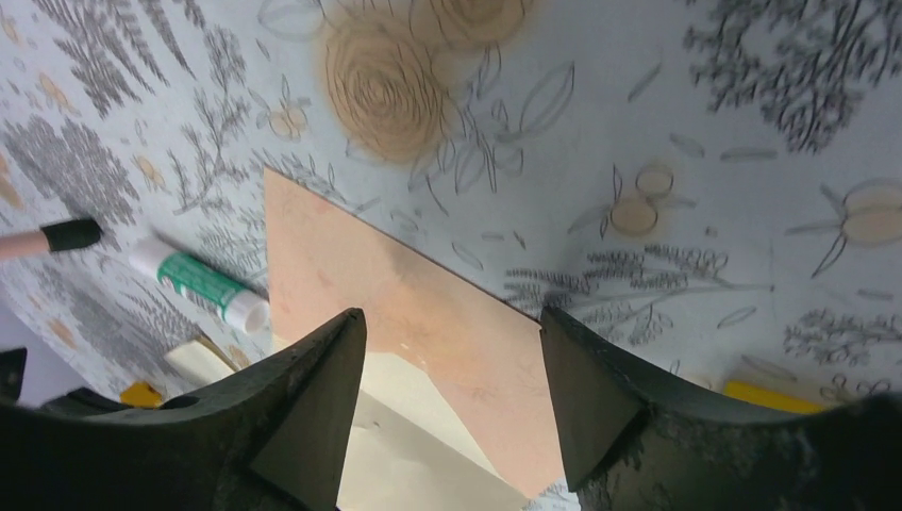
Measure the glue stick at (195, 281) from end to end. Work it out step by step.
Real span ≈ 8.2 cm
Opposite edges: (135, 246), (265, 322)
Span in pixels = sqrt((265 - 135)^2 + (322 - 246)^2) = 151 px
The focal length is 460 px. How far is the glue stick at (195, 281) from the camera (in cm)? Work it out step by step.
Depth = focal length * real span / span in pixels = 460 * 8.2 / 151 = 25.0 cm
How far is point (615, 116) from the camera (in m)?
0.105
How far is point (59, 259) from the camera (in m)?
0.369
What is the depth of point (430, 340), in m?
0.190
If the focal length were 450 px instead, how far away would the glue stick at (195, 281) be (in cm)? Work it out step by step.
Depth = focal length * real span / span in pixels = 450 * 8.2 / 151 = 24.4 cm
